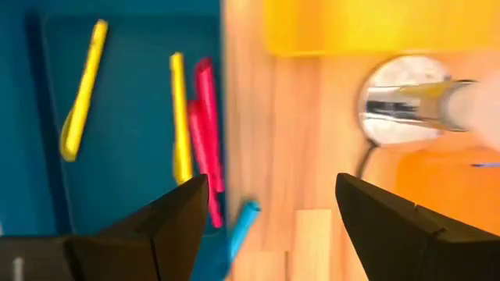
Which way should the end effector shift to line up with the light blue marker at (244,222), left or right? left
What depth does the camera see the light blue marker at (244,222) at? 10.4 inches
What's the image-vertical offset of the light blue marker at (244,222) from the gripper's line in the wrist camera? 4.5 inches down
